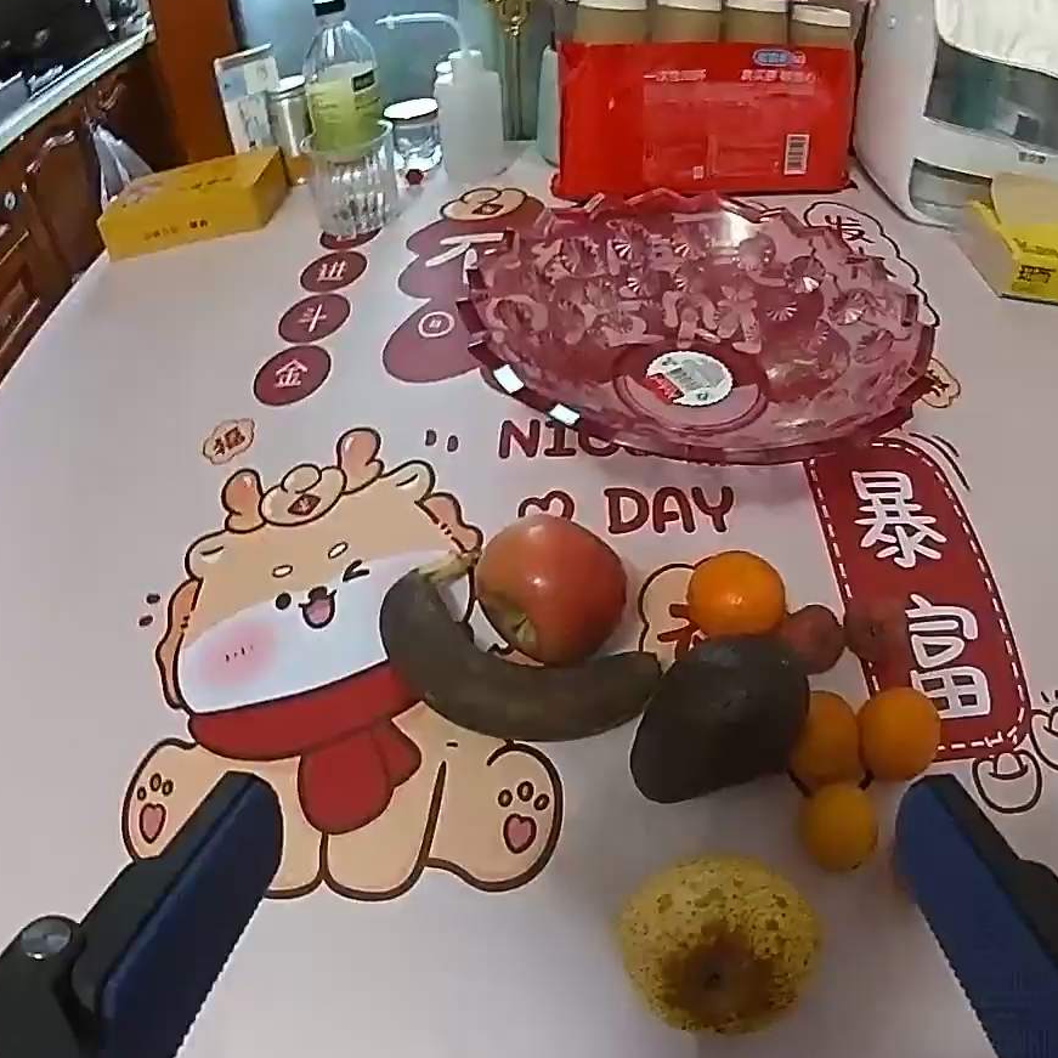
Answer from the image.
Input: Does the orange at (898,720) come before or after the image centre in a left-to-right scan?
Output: after
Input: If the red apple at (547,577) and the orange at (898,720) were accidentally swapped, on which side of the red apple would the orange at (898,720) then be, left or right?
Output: left
